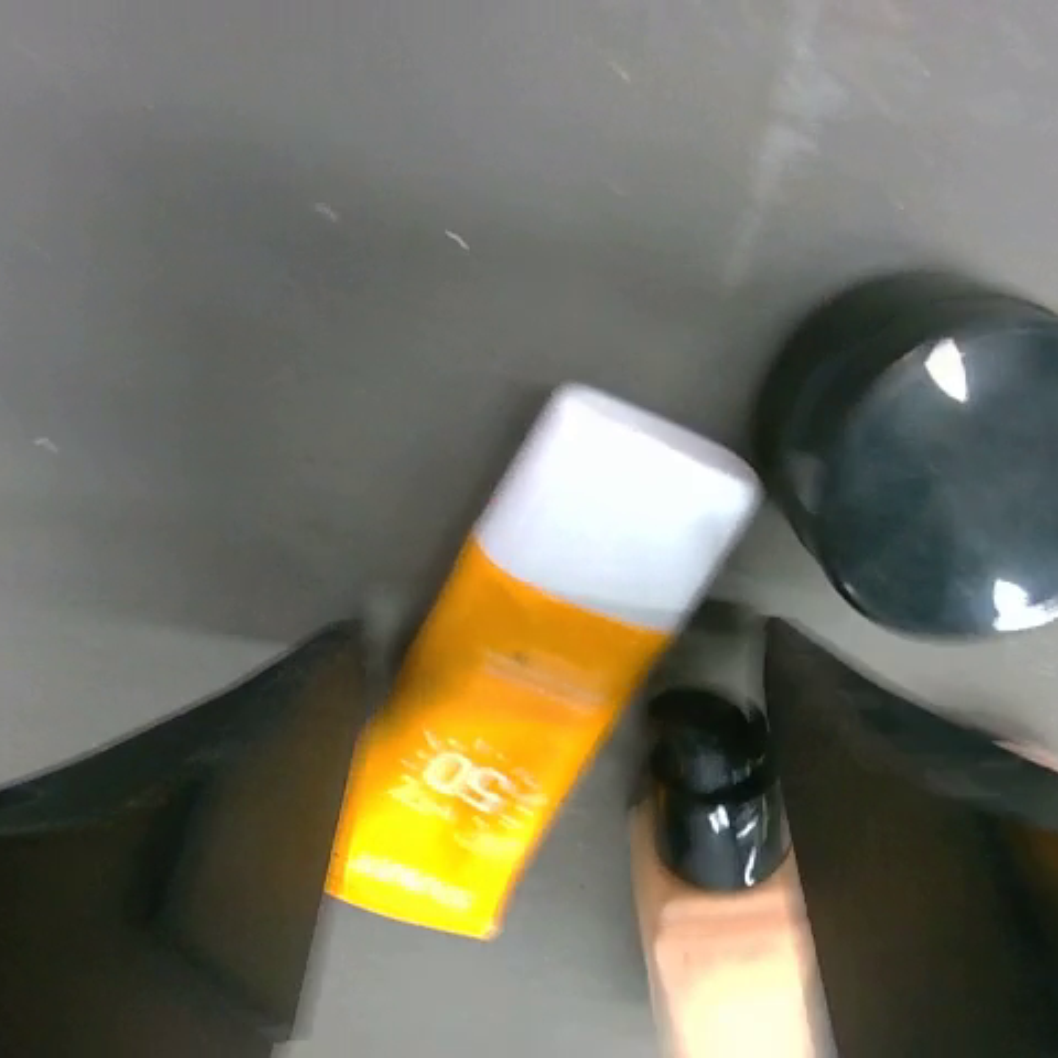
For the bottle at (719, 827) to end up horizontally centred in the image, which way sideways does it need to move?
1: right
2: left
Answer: 2: left
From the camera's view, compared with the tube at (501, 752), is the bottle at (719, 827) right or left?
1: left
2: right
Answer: 2: right
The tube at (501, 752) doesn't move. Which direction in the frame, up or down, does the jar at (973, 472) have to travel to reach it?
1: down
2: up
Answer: 1: down
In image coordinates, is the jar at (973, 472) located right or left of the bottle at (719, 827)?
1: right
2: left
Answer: 1: right
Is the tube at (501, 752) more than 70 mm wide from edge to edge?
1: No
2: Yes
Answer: 1: No
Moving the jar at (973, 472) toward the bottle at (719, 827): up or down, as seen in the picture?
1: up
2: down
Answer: 2: down
